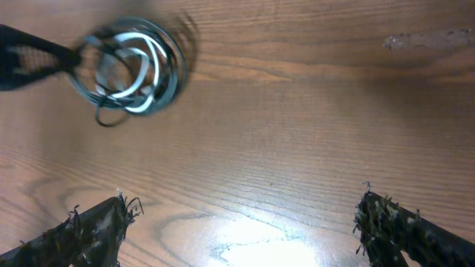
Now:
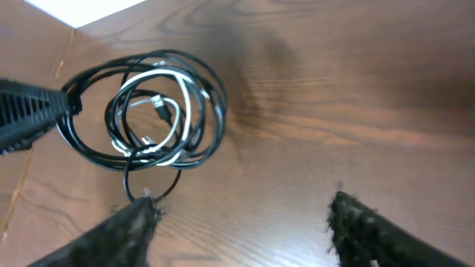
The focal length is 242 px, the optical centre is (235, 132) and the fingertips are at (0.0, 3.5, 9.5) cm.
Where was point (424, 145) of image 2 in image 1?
[344, 77]
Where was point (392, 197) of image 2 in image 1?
[316, 126]
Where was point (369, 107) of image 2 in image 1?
[299, 44]
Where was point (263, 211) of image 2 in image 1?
[201, 151]
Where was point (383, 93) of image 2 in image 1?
[312, 30]
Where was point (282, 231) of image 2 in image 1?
[220, 168]
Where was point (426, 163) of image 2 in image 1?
[344, 93]
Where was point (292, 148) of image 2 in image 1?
[227, 88]
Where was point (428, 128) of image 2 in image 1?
[348, 62]
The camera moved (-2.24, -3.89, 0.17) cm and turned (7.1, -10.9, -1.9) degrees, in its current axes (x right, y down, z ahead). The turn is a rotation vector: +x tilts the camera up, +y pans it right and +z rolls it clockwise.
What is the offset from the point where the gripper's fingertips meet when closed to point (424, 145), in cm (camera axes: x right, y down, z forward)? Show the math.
In image 1: (344, 77)
Lens distortion: small
With the camera's turn undone = (344, 77) rotated by (-7.1, 10.9, 1.9) degrees = (404, 108)
Disparity in y = 108 - 145 = -37 px
Pixels from centre = 108 - 132 = -24 px
Depth = (focal length · move down - pixels from centre · move ahead) / disparity = (242 · (-3.89) - (-24) · 0.17) / (-37) = (-941.38 - (-4.08)) / (-37) = -937.3 / (-37) = 25.3 cm
Right of the camera ≈ 20.1 cm
Down from the camera ≈ 1.4 cm
Offset = (right, down, depth) - fingertips = (20.1, 1.4, 25.3) - (0.0, 3.5, 9.5) = (20.1, -2.1, 15.8) cm
Between the fingers? no
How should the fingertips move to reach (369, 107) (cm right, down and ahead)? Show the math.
In image 1: (299, 44)
Lens distortion: small
With the camera's turn undone = (299, 44) rotated by (-7.1, 10.9, 1.9) degrees = (351, 75)
Disparity in y = 75 - 107 = -32 px
Pixels from centre = 75 - 132 = -57 px
Depth = (focal length · move down - pixels from centre · move ahead) / disparity = (242 · (-3.89) - (-57) · 0.17) / (-32) = (-941.38 - (-9.69)) / (-32) = -931.69 / (-32) = 29.1 cm
Right of the camera ≈ 16.4 cm
Down from the camera ≈ -3.1 cm
Offset = (right, down, depth) - fingertips = (16.4, -3.1, 29.1) - (0.0, 3.5, 9.5) = (16.4, -6.6, 19.6) cm
Between the fingers? no
